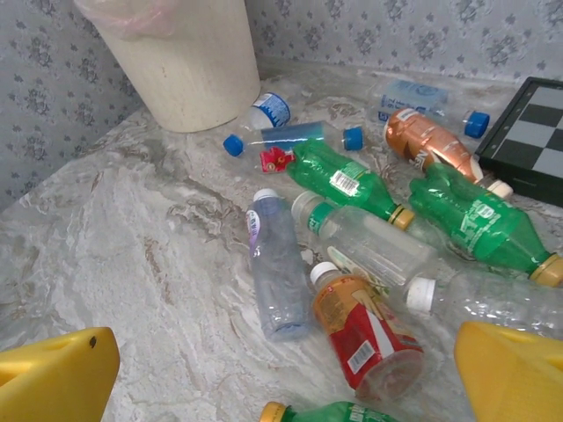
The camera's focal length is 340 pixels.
Which side edge of the image is the checkerboard at [521, 149] not close to, left or right?
=> left
Cutting a strip off one side of this photo to lose the blue-labelled bottle at [284, 296] but keep the green bottle at [481, 223], which side should I cut, right or left?
=> left
Does a tool sliding straight from the green bottle at [481, 223] to the blue-labelled bottle at [284, 296] move toward the image's left edge?
=> yes
